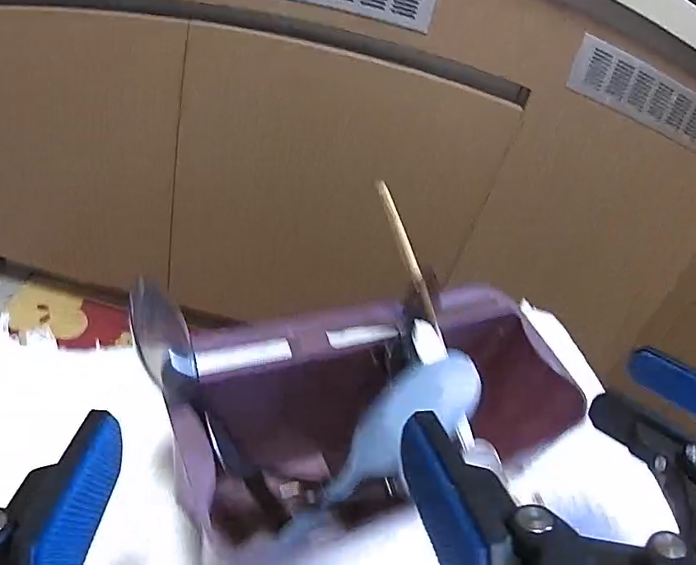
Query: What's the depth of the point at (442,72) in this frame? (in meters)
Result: approx. 0.596 m
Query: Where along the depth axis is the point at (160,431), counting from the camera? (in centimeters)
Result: approx. 26.9 cm
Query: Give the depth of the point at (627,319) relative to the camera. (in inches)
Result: approx. 33.0 in
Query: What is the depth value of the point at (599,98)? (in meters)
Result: approx. 0.590 m
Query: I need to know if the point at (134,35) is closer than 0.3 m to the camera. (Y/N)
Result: N
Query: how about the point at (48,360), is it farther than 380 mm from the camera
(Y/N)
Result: N
